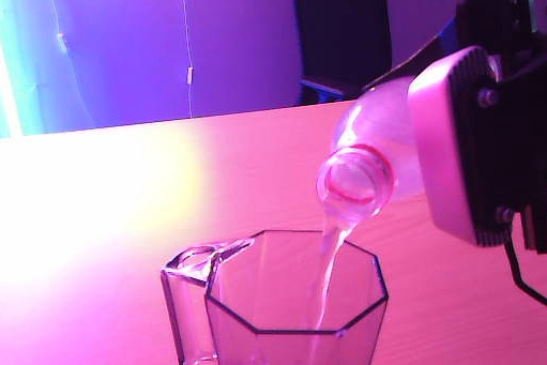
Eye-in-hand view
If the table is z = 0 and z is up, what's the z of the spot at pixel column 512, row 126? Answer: Approximately 170 millimeters
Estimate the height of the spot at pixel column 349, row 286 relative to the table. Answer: Approximately 86 millimeters
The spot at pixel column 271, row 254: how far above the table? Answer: Approximately 93 millimeters
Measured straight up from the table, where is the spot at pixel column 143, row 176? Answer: Approximately 0 millimeters
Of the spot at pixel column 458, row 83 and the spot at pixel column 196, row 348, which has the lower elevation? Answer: The spot at pixel column 196, row 348
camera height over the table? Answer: Approximately 232 millimeters
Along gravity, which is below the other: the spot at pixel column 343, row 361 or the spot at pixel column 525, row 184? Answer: The spot at pixel column 343, row 361
